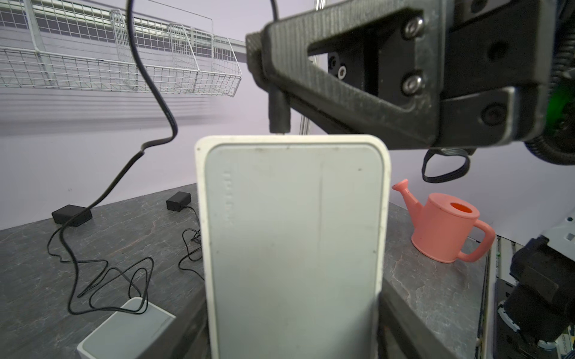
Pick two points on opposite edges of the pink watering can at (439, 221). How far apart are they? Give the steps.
Real size ≈ 14.1 cm
Endpoints: (427, 256), (449, 195)
Size in pixels = √((449 - 427)² + (256 - 195)²) = 65 px
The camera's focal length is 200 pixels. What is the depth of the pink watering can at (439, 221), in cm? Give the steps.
Distance from the camera = focal length × real size / size in pixels = 200 × 14.1 / 65 = 43.4 cm
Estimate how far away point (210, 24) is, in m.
0.561
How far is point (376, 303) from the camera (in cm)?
8.3
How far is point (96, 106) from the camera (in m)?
0.465
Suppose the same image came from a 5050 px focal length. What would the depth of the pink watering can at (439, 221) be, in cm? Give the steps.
Distance from the camera = focal length × real size / size in pixels = 5050 × 14.1 / 65 = 1095.5 cm
